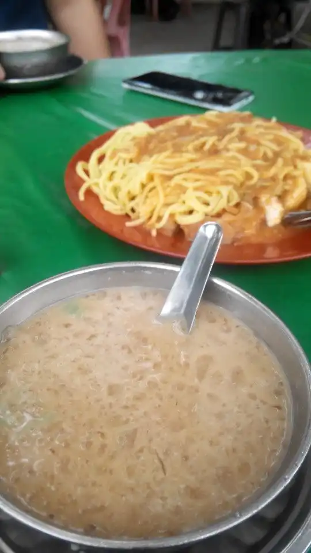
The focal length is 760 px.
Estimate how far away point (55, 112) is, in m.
0.72
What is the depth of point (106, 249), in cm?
54.9
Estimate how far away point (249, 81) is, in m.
0.79
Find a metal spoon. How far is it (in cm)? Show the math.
Pixel: (193, 277)
Edges: (175, 321), (215, 223)
Span in pixels = √((215 - 175)² + (321 - 223)²) = 106 px
Actual span ≈ 6.4 cm
Distance from the camera = focal length × actual span / span in pixels = 760 × 6.4 / 106 = 45.9 cm
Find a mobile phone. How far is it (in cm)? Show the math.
Pixel: (190, 91)
Edges: (124, 80), (251, 101)
Span in pixels = √((251 - 124)² + (101 - 80)²) = 129 px
Actual span ≈ 12.4 cm
Distance from the camera = focal length × actual span / span in pixels = 760 × 12.4 / 129 = 73.1 cm
